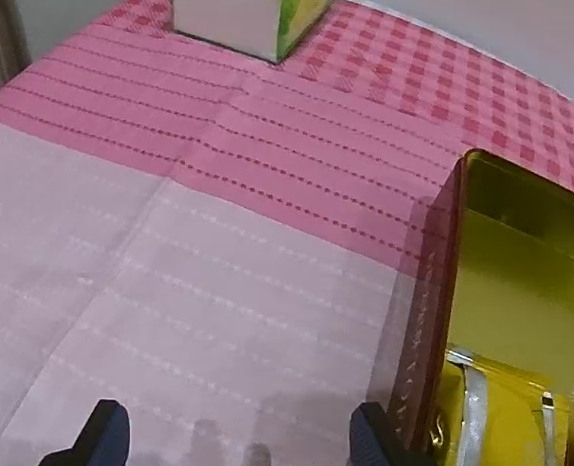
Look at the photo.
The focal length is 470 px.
The distance from the camera to pixel (345, 180) is 278 mm.
From the viewpoint of this photo, pixel (410, 83) is 355 mm away.
The camera depth at pixel (210, 177) is 263 mm.
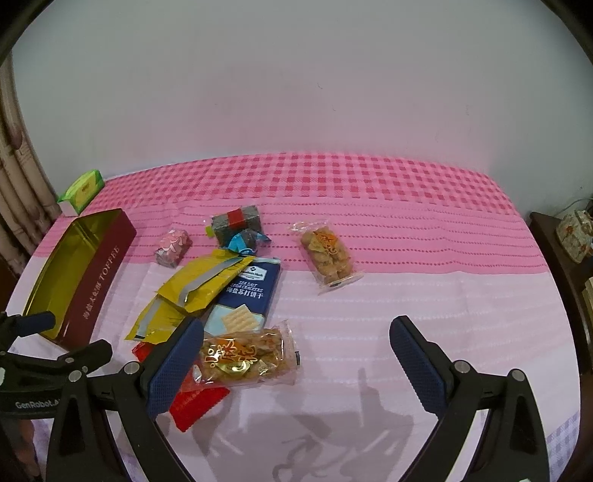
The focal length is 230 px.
The distance from the camera to pixel (416, 385) is 69 mm.
From the viewpoint of this photo, pixel (102, 214) is 304 mm away.
The camera depth at pixel (264, 314) is 205 mm.
